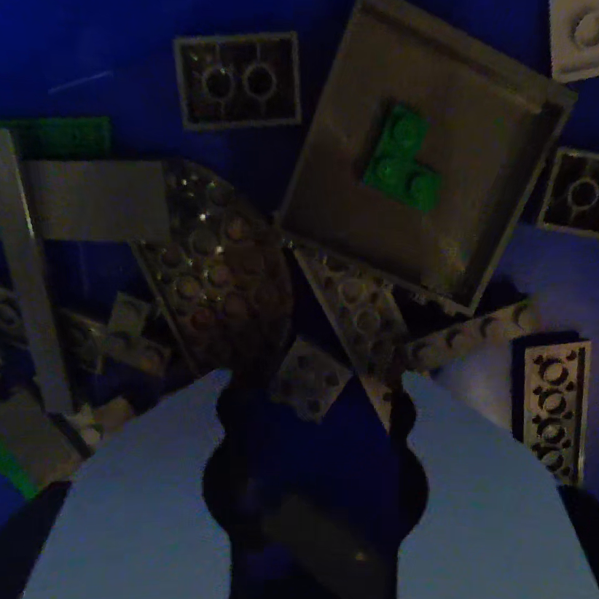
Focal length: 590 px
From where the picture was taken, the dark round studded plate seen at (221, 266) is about 14.0 centimeters away.
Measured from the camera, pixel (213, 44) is 12.8 centimeters away.
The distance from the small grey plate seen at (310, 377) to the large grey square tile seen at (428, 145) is 5.8 centimeters.
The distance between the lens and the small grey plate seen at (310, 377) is 14.3 centimeters.
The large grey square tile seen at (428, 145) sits 13.5 centimeters from the camera.
